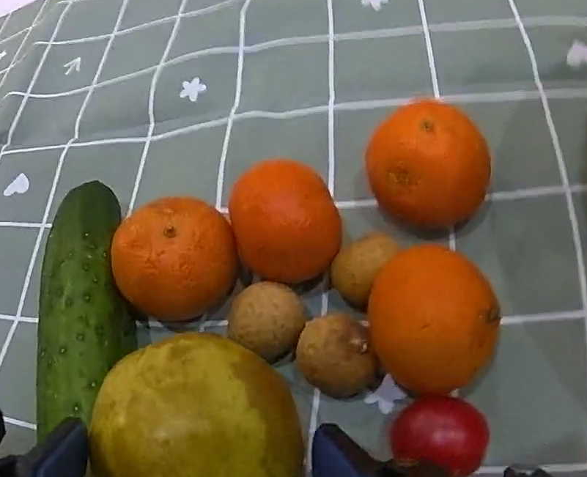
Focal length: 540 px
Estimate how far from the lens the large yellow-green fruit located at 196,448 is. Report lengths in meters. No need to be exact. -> Approximately 0.11 meters
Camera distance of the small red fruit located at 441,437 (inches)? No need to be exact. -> Approximately 6 inches
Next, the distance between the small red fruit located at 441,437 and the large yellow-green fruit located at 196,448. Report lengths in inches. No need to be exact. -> Approximately 3 inches
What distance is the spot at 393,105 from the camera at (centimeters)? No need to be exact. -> Approximately 23 centimeters
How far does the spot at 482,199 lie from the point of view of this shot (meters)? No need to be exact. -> Approximately 0.19 meters
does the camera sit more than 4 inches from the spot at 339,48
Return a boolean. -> True
